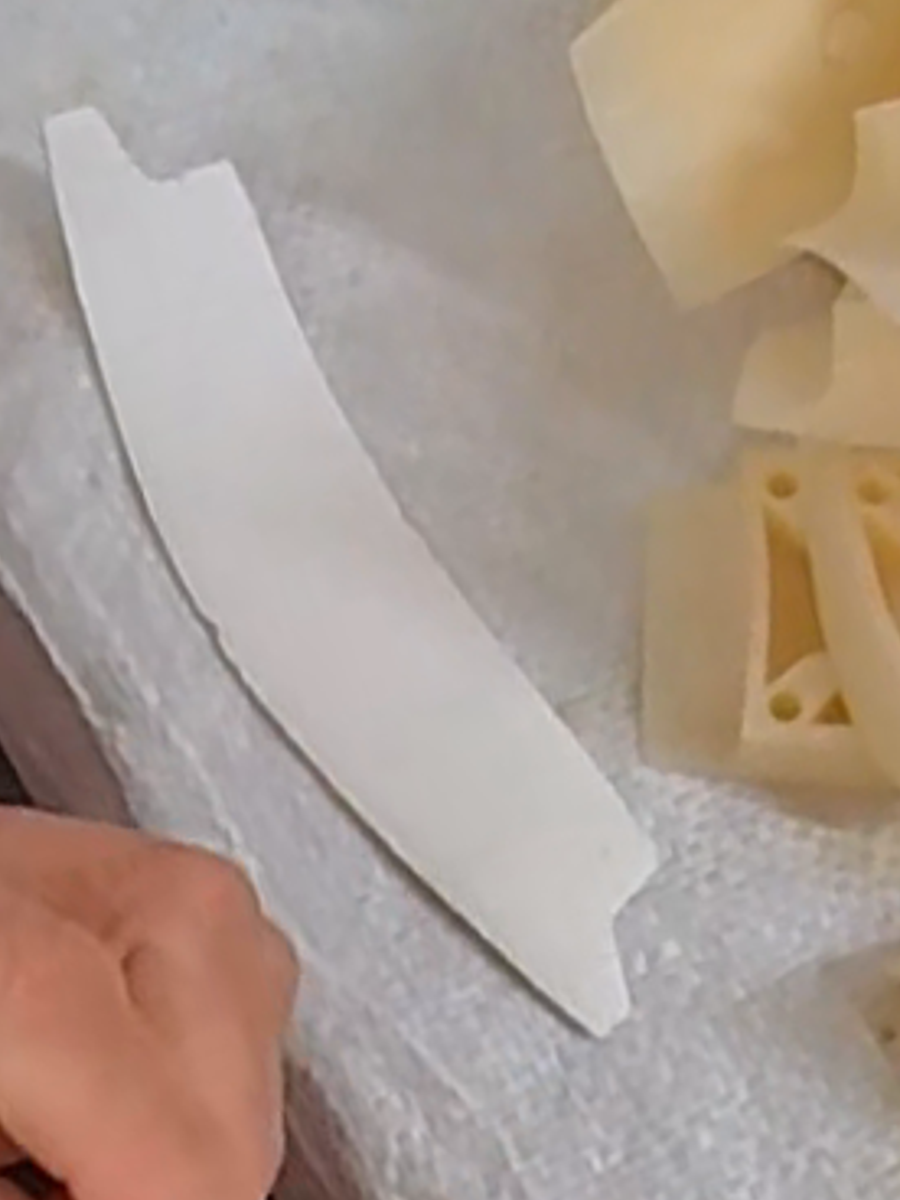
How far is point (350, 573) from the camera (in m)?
0.26
